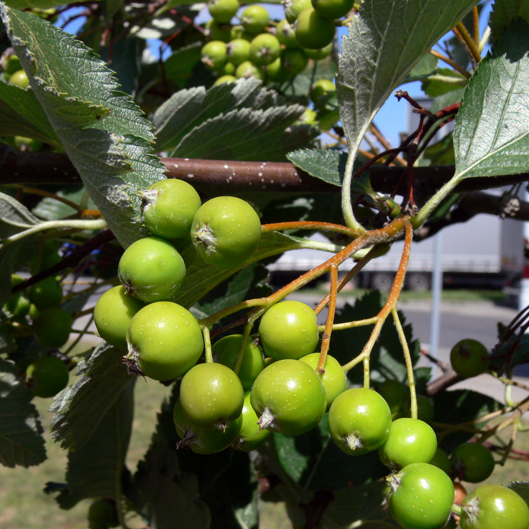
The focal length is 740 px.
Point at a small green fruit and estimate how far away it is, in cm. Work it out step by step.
Location: (164, 340)
Edges: (156, 380), (172, 302)
Apparent size = √((172 - 156)² + (380 - 302)²) = 80 px
True size ≈ 1.2 cm
Depth = focal length · true size / apparent size = 740 · 1.2 / 80 = 11.1 cm
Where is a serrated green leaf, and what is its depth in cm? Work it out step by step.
Location: (208, 109)
Edges: (156, 129), (273, 91)
Apparent size = √((273 - 156)² + (129 - 91)²) = 123 px
True size ≈ 3.1 cm
Depth = focal length · true size / apparent size = 740 · 3.1 / 123 = 18.7 cm
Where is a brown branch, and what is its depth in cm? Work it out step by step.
Location: (68, 259)
Edges: (13, 293), (112, 234)
Apparent size = √((112 - 13)² + (293 - 234)²) = 115 px
True size ≈ 2.6 cm
Depth = focal length · true size / apparent size = 740 · 2.6 / 115 = 16.7 cm
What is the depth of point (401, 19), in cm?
13.7
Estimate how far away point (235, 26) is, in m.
0.22
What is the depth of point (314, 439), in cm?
19.3
